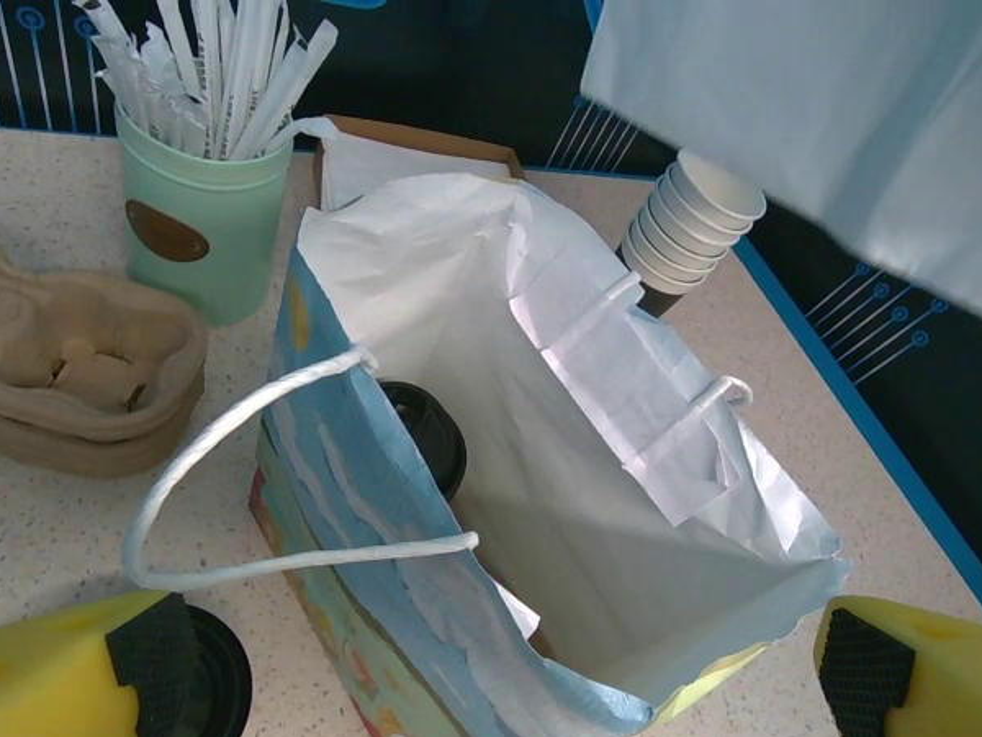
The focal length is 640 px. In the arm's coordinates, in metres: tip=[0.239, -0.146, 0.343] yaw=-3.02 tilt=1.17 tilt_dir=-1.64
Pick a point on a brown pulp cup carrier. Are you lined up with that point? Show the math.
Brown pulp cup carrier: pixel (66, 369)
Where the gripper would land if lowered straight down: below the picture
Offset right in the picture ≈ -0.162 m
Offset up in the picture ≈ 0.208 m
Picture right, in the arm's axes = (cos(yaw), sin(yaw)) = (cos(-3.02), sin(-3.02)) = (-0.993, -0.121)
Picture up, in the arm's axes = (-sin(yaw), cos(yaw)) = (0.121, -0.993)
Move = offset right * picture right + offset up * picture up = -0.162 * (-0.993, -0.121) + 0.208 * (0.121, -0.993) = (0.186, -0.187) m
New position = tip + move = (0.239, -0.146) + (0.186, -0.187) = (0.425, -0.333) m
Length of the move = sqrt(0.186^2 + (-0.187)^2) = 0.264 m
Lined up (within 0.02 m)? 0.264 >= 0.02, so no
